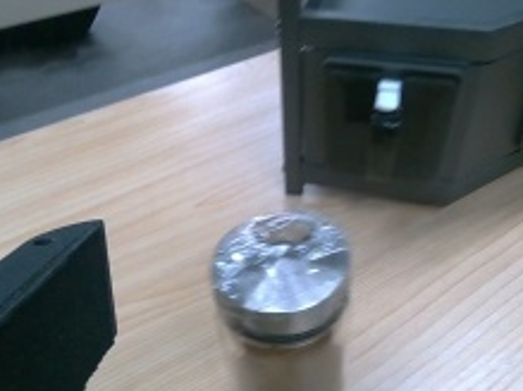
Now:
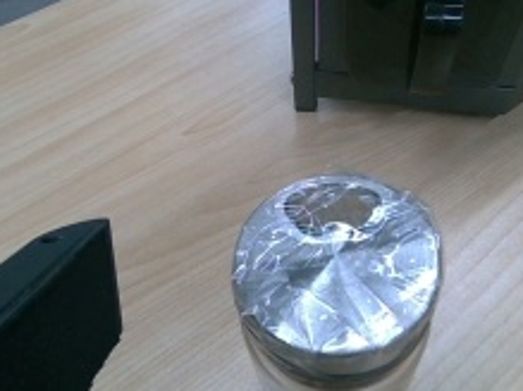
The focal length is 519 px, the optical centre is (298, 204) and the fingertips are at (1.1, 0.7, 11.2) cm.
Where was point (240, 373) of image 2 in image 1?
[216, 383]
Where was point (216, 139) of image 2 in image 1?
[220, 210]
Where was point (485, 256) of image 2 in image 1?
[424, 309]
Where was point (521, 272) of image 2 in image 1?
[451, 323]
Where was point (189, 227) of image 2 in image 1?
[191, 274]
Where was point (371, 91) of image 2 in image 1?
[344, 180]
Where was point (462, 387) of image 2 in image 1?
out of view
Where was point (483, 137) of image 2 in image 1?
[433, 221]
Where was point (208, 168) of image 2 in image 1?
[212, 231]
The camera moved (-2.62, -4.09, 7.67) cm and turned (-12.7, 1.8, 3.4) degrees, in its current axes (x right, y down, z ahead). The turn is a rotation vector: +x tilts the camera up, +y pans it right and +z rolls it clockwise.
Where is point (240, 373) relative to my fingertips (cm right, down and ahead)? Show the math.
Same point in image 1: (216, 383)
Lens distortion: small
Corrected for the turn = (216, 383) rotated by (12.7, -1.8, -3.4) degrees = (211, 267)
Parallax in y = 267 - 373 = -106 px
Pixels from centre = 267 - 204 = 63 px
Depth = (focal length · move down - pixels from centre · move ahead) / parallax = (519 · (-4.09) - 63 · 7.67) / (-106) = (-2122.71 - 483.21) / (-106) = -2605.92 / (-106) = 24.6 cm
Right of the camera = (x - centre x) · depth / focal length = (240 - 298) · 24.6 / 519 = -2.7 cm
Down from the camera = (y - centre y) · depth / focal length = (373 - 204) · 24.6 / 519 = 8.0 cm
From the fingertips = (right, down, depth) - fingertips = (-2.7, 8.0, 24.6) - (1.1, 0.7, 11.2) = (-3.8, 7.3, 13.4) cm
If I closed now, would that point be between the fingertips? no
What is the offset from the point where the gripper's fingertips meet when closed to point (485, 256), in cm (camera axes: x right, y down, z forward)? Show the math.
Same point in image 1: (424, 309)
Lens distortion: small
Corrected for the turn = (424, 309) rotated by (12.7, -1.8, -3.4) degrees = (407, 185)
Parallax in x = 407 - 485 = -78 px
Pixels from centre = 407 - 298 = 109 px
Depth = (focal length · move right - pixels from centre · move ahead) / parallax = (519 · (-2.62) - 109 · 7.67) / (-78) = (-1359.78 - 836.03) / (-78) = -2195.81 / (-78) = 28.2 cm
Right of the camera = (x - centre x) · depth / focal length = (485 - 298) · 28.2 / 519 = 10.2 cm
Down from the camera = (y - centre y) · depth / focal length = (256 - 204) · 28.2 / 519 = 2.8 cm
From the fingertips = (right, down, depth) - fingertips = (10.2, 2.8, 28.2) - (1.1, 0.7, 11.2) = (9.1, 2.1, 17.0) cm
If I closed now, would that point be between the fingertips? no
